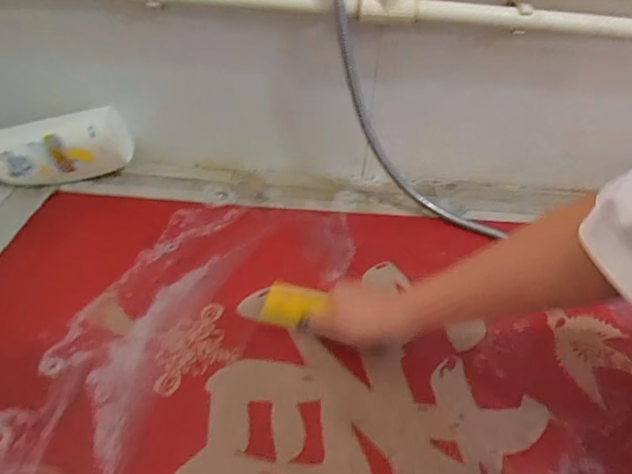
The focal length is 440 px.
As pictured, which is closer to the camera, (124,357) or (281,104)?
(124,357)

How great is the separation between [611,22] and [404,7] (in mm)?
263

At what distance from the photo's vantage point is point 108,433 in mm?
418

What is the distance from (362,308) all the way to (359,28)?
332 millimetres

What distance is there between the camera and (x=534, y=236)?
33.2 cm

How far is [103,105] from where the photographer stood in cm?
66.0

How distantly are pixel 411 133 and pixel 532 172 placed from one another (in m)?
0.214

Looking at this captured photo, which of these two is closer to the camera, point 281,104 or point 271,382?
point 271,382

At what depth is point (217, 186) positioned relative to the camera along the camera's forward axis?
0.699 m

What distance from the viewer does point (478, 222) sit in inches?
25.65

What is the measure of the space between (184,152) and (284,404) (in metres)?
0.446

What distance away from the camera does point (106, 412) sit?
430mm

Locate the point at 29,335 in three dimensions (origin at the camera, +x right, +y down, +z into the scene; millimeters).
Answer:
(-302, 102, 488)

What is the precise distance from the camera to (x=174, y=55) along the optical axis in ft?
1.917

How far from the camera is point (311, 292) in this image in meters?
0.529

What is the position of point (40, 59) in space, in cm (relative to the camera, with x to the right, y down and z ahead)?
(-37.5, -24.3, 59.8)

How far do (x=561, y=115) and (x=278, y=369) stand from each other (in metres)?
0.536

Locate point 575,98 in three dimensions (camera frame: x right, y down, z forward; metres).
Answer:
(0.374, -0.199, 0.602)

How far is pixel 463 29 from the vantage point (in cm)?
52.2

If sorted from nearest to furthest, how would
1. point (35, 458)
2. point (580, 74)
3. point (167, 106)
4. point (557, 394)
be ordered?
point (35, 458)
point (557, 394)
point (580, 74)
point (167, 106)

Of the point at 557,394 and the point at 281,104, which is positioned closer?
the point at 557,394

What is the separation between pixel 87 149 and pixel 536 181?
0.693 m

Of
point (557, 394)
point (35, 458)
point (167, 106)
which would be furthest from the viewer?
point (167, 106)
